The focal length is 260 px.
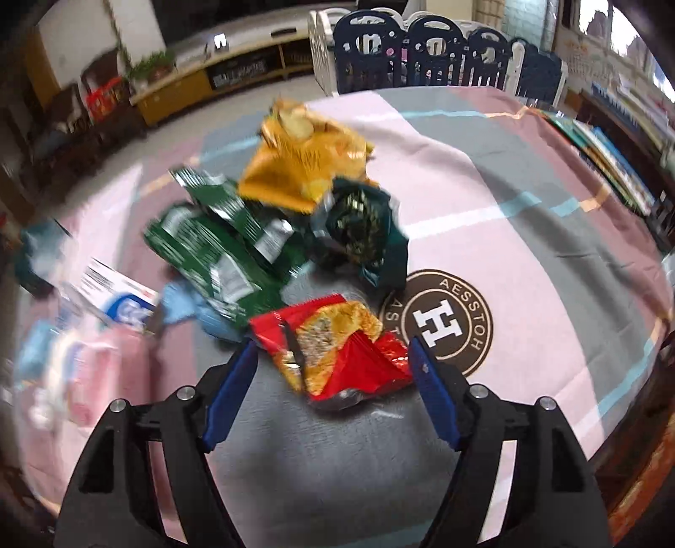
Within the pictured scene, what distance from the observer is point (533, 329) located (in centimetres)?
14.3

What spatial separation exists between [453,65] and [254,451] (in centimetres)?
169.6

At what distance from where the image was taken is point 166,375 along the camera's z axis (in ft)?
0.50

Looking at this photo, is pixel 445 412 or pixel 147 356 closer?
pixel 445 412

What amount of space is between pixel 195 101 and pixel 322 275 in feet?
7.09

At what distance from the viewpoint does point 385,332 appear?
0.14m

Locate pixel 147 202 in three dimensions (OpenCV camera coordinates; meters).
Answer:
(-0.237, -0.089, 0.257)

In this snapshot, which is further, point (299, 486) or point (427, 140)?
point (427, 140)

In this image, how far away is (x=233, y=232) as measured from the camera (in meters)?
0.17

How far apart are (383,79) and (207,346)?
1.45 meters

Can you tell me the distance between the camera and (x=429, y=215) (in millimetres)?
201

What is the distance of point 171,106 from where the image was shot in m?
1.42

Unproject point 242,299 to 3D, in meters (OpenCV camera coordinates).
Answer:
(-0.055, 0.015, 0.150)

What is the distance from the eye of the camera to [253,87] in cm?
164.5

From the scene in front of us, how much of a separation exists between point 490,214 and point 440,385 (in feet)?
0.59

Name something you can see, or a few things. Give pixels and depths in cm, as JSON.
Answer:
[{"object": "orange chip bag", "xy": [303, 165], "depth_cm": 18.7}, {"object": "round brown logo", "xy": [446, 320], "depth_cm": 15.7}, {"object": "dark teal crumpled wrapper", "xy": [362, 228], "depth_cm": 14.3}, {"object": "green snack packet", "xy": [219, 248], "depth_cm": 16.0}, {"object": "torn red snack wrapper", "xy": [337, 349], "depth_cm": 12.3}]

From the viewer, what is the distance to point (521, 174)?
217 millimetres

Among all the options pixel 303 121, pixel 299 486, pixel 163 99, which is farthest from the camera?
pixel 163 99
